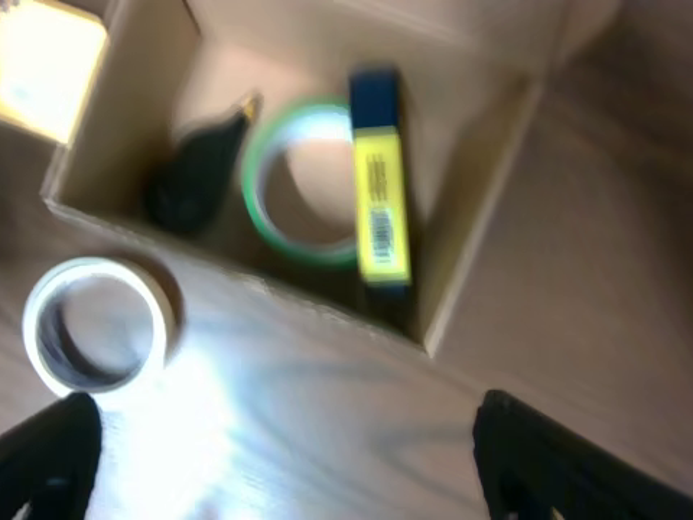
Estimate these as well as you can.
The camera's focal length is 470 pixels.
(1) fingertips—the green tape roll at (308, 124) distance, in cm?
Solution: Approx. 22.1 centimetres
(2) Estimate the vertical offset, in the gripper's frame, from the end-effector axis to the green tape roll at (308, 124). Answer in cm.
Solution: 2.7 centimetres up
